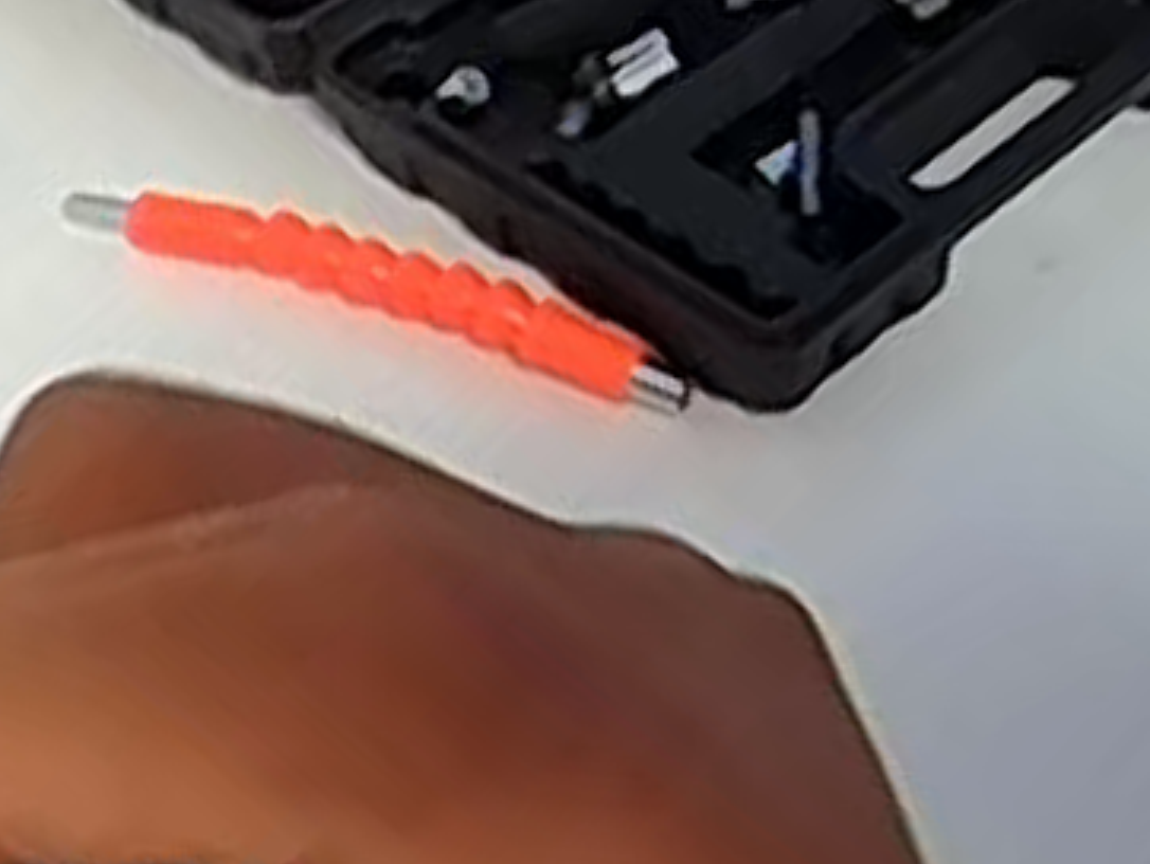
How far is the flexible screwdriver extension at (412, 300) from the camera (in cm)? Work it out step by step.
Edge pixels: (70, 194), (689, 387)
Actual span ≈ 15.3 cm
Span in the image = √((689 - 70)² + (387 - 194)²) = 648 px
Focal length ≈ 2450 px
Distance from the camera = focal length · actual span / span in the image = 2450 · 15.3 / 648 = 57.8 cm
